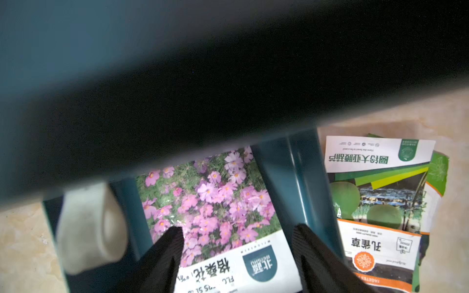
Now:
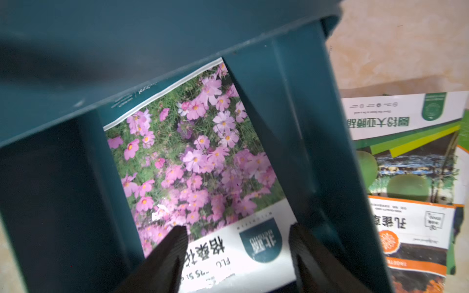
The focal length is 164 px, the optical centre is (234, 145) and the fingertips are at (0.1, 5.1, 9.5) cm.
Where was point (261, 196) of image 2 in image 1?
[261, 226]
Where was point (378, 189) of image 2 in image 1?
[360, 215]
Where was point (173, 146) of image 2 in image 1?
[189, 179]
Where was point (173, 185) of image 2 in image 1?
[188, 211]
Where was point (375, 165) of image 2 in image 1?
[358, 194]
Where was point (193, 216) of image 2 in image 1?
[204, 239]
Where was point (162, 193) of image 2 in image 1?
[178, 217]
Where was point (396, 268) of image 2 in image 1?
[371, 284]
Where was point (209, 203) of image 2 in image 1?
[218, 229]
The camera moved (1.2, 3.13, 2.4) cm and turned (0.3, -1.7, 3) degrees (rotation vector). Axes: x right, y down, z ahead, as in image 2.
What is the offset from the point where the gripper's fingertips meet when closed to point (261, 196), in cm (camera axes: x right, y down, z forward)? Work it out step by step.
In image 1: (261, 226)
Lens distortion: small, but non-square pixels can throw off triangulation
Depth ≈ 11.5 cm
Right of the camera ≈ 1.8 cm
Down from the camera ≈ 3.4 cm
Offset = (right, down, depth) - fingertips = (1.8, 3.4, 11.5) - (0.1, 5.1, 9.5) = (1.7, -1.7, 2.0) cm
Would the fingertips close on that exact spot? no
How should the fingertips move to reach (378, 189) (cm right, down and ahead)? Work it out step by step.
In image 1: (360, 215)
Lens distortion: small, but non-square pixels can throw off triangulation
Depth ≈ 17.9 cm
Right of the camera ≈ 15.7 cm
Down from the camera ≈ 4.5 cm
Offset = (right, down, depth) - fingertips = (15.7, 4.5, 17.9) - (0.1, 5.1, 9.5) = (15.6, -0.6, 8.4) cm
Would the fingertips close on that exact spot? no
